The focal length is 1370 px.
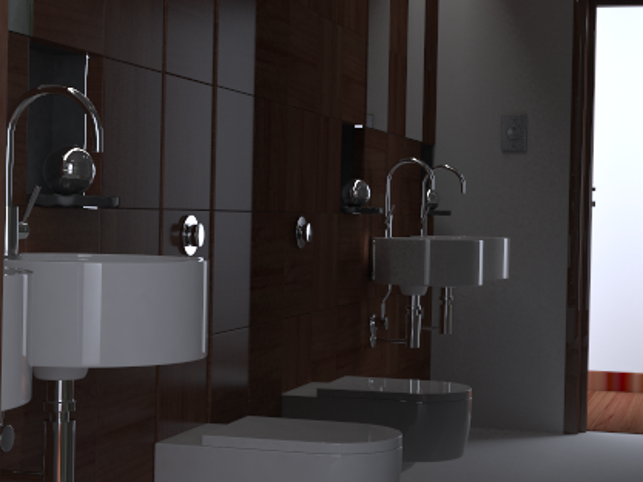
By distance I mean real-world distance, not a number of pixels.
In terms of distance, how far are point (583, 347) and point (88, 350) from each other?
171cm

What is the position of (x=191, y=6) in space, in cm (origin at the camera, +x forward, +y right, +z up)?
(332, -31, 57)

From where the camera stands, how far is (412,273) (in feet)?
12.0

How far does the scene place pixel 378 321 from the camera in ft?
12.0

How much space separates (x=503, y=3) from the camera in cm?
356

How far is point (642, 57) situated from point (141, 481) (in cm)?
163

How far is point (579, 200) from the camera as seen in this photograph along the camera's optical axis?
11.5 ft

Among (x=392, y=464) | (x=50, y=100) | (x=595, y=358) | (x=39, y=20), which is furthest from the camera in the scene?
(x=595, y=358)

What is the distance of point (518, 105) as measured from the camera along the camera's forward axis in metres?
3.56

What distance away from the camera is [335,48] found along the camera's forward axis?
3.70 meters

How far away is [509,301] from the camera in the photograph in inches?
141

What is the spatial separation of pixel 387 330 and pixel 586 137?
73 centimetres

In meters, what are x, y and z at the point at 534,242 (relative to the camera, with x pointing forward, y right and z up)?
(3.55, 0.56, 0.00)

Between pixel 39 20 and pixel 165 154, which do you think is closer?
pixel 39 20

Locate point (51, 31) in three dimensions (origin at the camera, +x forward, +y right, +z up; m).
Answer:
(2.66, -0.52, 0.41)

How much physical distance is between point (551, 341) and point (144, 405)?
109 cm

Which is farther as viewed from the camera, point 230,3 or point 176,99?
point 230,3

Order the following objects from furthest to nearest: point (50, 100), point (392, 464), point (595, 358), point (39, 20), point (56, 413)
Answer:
point (595, 358) → point (392, 464) → point (50, 100) → point (39, 20) → point (56, 413)

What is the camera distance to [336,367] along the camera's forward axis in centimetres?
371

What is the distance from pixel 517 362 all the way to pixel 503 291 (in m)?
0.19

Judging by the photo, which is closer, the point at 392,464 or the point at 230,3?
the point at 392,464

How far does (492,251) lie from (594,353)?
37cm

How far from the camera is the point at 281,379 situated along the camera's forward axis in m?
3.75
